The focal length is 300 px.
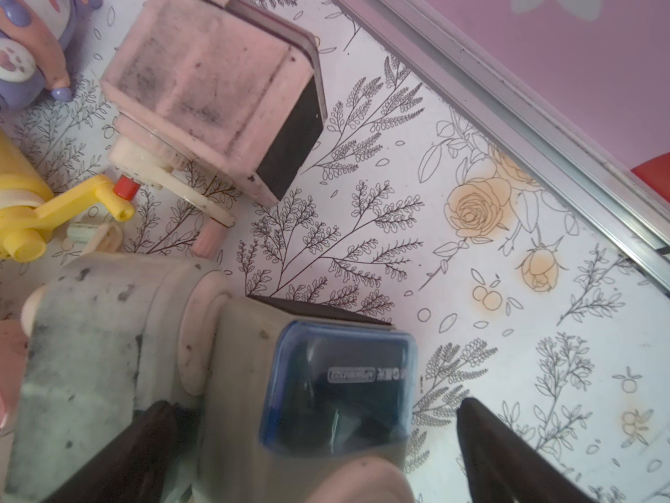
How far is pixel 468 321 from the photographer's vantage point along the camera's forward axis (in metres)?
0.150

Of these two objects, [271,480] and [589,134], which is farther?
[589,134]

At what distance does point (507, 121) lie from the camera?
16.3cm

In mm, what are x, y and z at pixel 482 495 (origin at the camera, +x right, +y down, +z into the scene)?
(41, 64, 88)

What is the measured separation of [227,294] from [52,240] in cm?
13.2

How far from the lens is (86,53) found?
0.177 m

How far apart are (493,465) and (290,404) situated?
5.6cm

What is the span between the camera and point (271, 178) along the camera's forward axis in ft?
0.435

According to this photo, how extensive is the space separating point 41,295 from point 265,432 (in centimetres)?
10.2

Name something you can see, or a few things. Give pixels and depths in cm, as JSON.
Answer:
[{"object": "grey-green sharpener", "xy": [99, 334], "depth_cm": 10.2}]

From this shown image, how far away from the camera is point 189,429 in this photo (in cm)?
10.3

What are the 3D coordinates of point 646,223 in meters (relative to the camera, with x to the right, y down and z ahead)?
(0.146, -0.012, 0.152)

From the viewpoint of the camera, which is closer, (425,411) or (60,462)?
(60,462)

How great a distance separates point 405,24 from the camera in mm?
170

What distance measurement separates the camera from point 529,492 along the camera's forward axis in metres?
0.069

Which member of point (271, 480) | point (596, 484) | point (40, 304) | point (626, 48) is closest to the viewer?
point (271, 480)

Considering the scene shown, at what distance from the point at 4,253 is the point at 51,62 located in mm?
97

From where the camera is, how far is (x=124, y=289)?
10.6 cm
